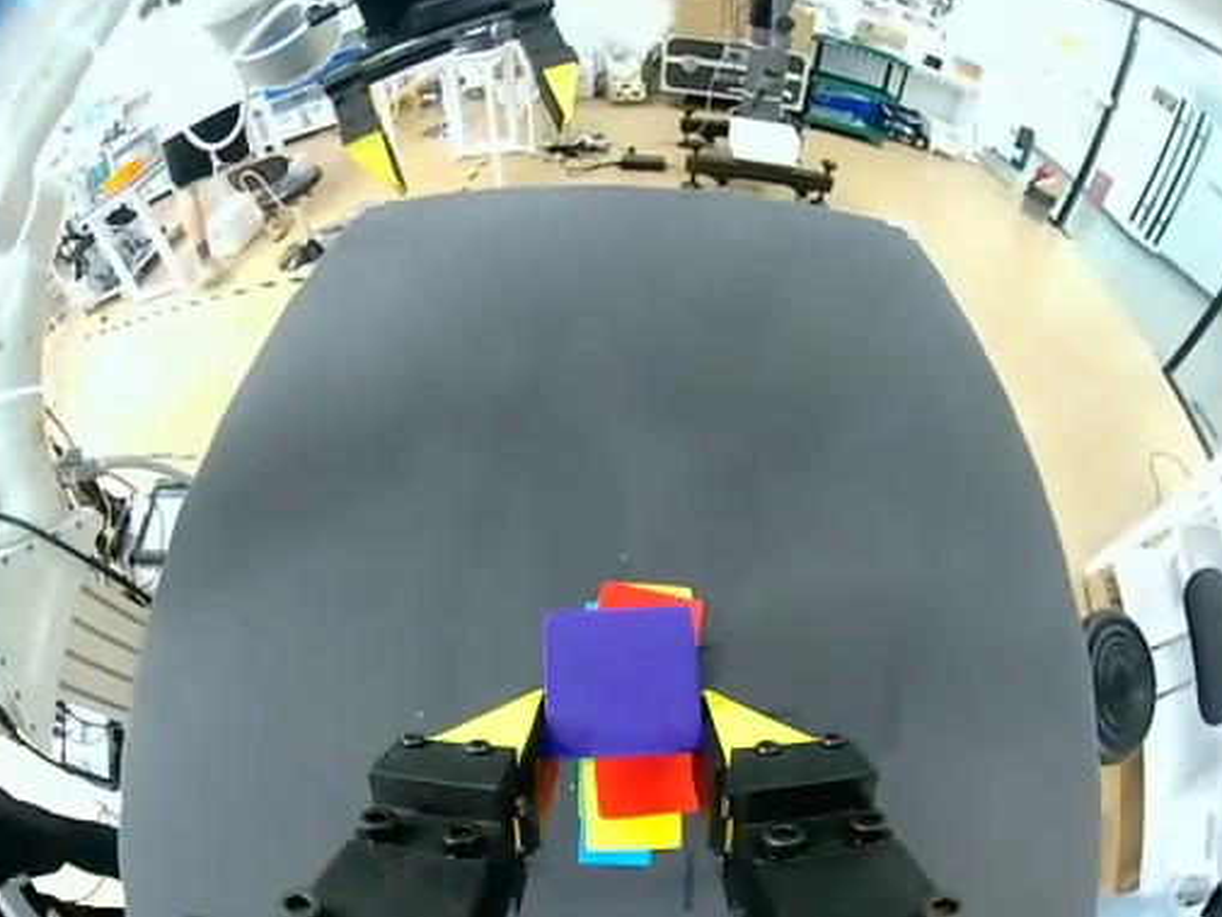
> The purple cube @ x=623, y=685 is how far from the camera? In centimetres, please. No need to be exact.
9 centimetres.
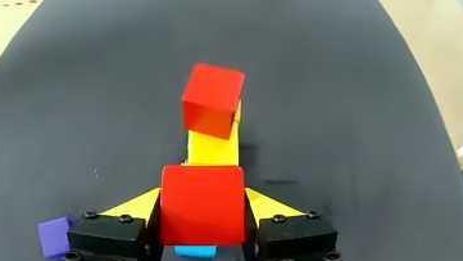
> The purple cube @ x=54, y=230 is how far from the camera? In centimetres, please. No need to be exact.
17 centimetres.
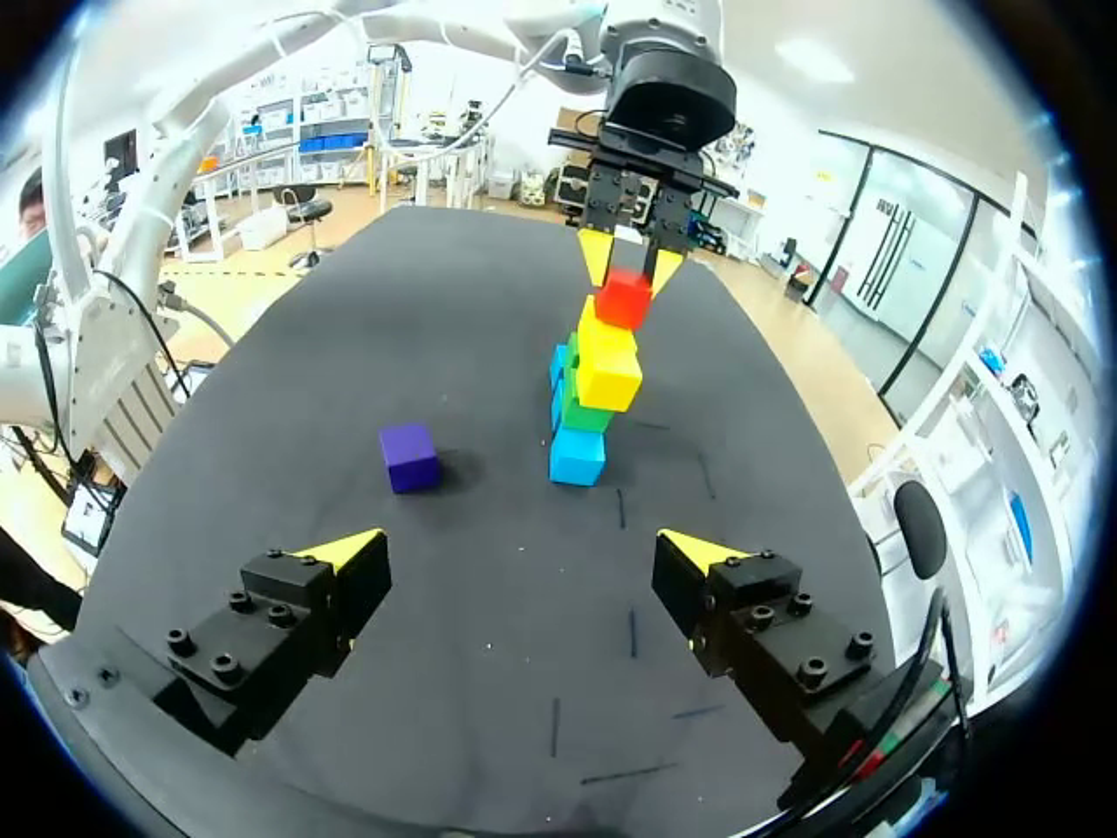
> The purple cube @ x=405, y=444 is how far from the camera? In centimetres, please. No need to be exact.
21 centimetres.
